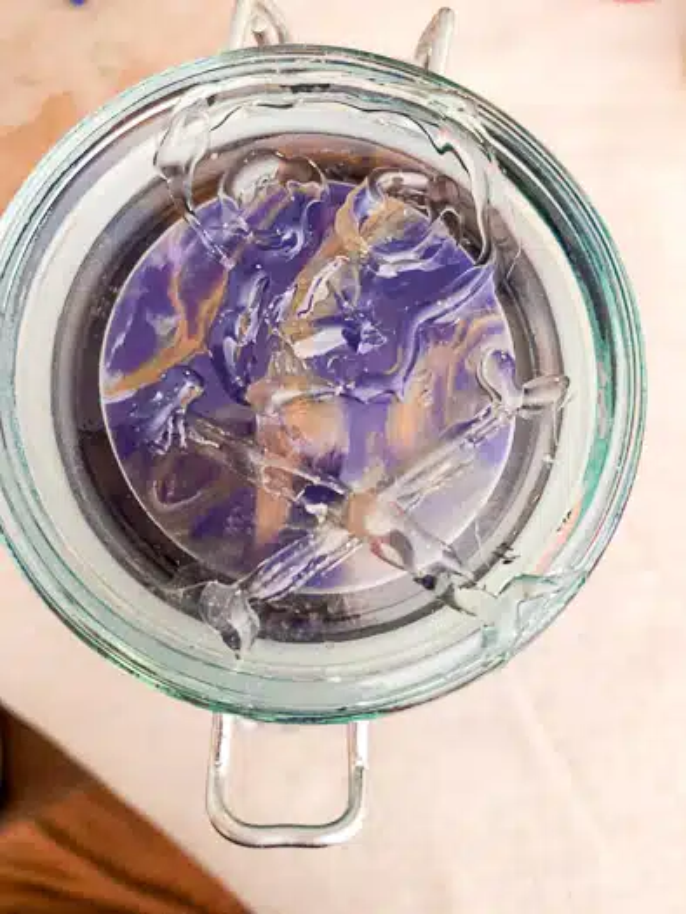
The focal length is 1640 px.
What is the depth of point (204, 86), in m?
0.27
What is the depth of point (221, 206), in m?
0.28
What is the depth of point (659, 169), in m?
0.31
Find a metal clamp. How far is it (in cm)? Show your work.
Position in the image: (286, 829)
Endpoints: (208, 794), (364, 799)
Size in the image = √((364 - 208)² + (799 - 794)²) = 156 px
Actual size ≈ 2.7 cm
Distance from the camera = focal length · actual size / size in the image = 1640 · 2.7 / 156 = 28.4 cm
